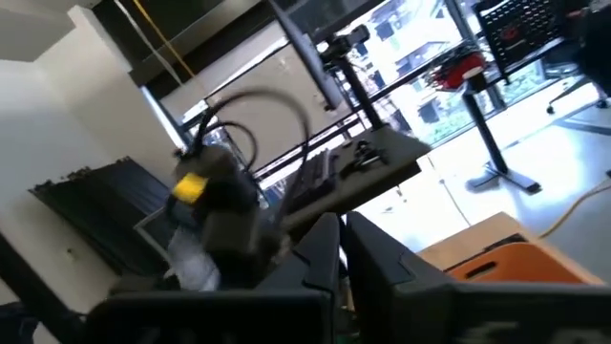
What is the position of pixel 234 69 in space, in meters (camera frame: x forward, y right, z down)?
(3.176, -0.793, -1.053)

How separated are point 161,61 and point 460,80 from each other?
9.115ft

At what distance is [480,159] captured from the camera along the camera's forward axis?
2.695 m

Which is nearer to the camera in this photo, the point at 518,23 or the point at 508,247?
the point at 508,247

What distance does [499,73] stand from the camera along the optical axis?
70.38 inches

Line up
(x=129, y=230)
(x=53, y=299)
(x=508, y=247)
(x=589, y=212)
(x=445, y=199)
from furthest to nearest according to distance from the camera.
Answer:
1. (x=129, y=230)
2. (x=445, y=199)
3. (x=589, y=212)
4. (x=53, y=299)
5. (x=508, y=247)

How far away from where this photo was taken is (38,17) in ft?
8.948

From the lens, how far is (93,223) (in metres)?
2.526

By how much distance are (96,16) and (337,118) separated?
265.1 cm

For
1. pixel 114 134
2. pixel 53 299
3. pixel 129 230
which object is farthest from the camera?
pixel 114 134

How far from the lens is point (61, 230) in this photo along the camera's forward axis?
2451 millimetres

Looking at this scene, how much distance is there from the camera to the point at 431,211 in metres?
2.446

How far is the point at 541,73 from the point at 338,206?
296.6 cm

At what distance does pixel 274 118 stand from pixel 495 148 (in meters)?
1.889

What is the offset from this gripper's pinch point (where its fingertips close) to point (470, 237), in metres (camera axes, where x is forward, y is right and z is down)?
(0.486, 0.296, 0.108)

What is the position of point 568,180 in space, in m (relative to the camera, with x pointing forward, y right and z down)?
(1.870, 1.567, 0.051)

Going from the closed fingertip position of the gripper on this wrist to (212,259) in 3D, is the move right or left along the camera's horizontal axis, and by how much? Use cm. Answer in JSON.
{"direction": "left", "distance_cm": 9.4}

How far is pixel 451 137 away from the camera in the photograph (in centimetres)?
329.7

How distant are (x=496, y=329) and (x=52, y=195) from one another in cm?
318.3

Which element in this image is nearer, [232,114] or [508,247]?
[508,247]

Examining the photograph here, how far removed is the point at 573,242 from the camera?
1.474m

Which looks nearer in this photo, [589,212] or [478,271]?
[478,271]

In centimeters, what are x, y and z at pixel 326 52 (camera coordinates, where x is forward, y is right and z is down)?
(98.7, 4.9, -38.2)

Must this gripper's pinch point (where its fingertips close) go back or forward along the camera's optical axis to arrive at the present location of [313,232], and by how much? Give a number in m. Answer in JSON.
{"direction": "back", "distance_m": 0.024}

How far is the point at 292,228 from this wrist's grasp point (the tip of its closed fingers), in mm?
720

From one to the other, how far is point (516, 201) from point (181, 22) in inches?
128.67

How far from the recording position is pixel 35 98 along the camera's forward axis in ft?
9.563
